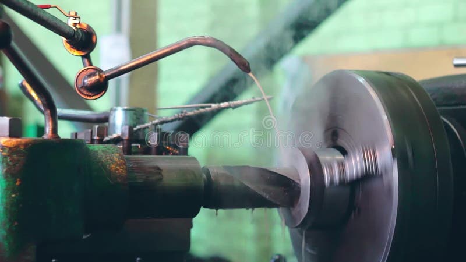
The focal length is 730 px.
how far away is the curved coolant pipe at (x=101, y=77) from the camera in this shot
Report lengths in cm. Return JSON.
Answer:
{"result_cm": 98.2}
